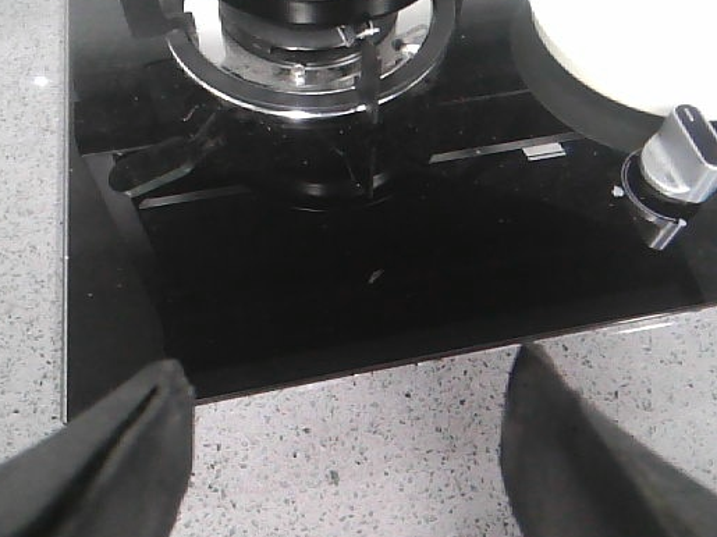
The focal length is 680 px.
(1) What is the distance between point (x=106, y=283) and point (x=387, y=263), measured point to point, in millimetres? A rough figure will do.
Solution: about 136 mm
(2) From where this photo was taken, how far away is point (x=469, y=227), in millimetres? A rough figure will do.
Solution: about 349 mm
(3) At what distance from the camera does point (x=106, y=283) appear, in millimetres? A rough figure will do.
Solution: about 331 mm
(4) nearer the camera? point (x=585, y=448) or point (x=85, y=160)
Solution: point (x=585, y=448)
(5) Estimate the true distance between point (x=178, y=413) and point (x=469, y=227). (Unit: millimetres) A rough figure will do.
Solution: about 262 mm
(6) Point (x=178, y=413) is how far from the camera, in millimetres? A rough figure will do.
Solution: about 105 mm
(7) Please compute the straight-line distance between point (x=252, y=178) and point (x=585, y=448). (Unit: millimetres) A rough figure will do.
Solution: about 295 mm
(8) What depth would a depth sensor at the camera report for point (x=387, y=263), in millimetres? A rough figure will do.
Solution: about 338 mm
